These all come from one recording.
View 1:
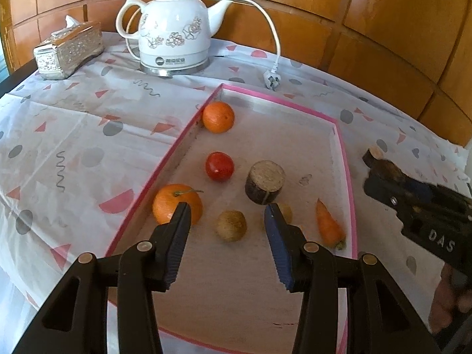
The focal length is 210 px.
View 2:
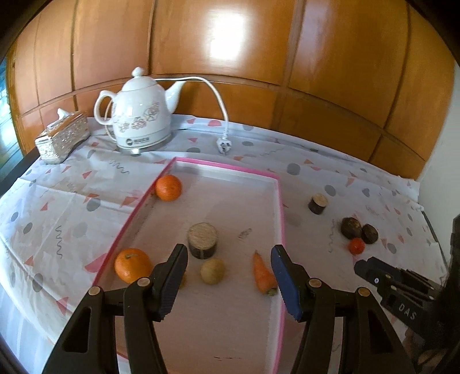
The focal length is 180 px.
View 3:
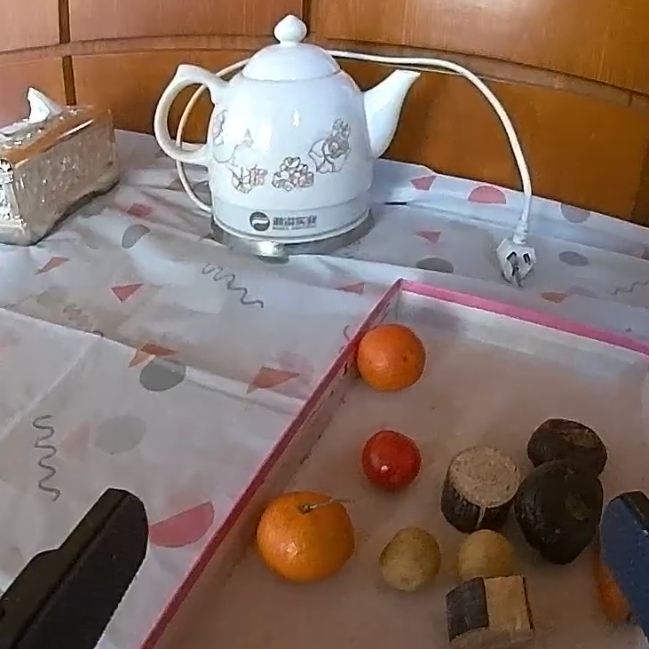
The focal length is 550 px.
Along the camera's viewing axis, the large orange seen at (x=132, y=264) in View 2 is 0.147 m out.
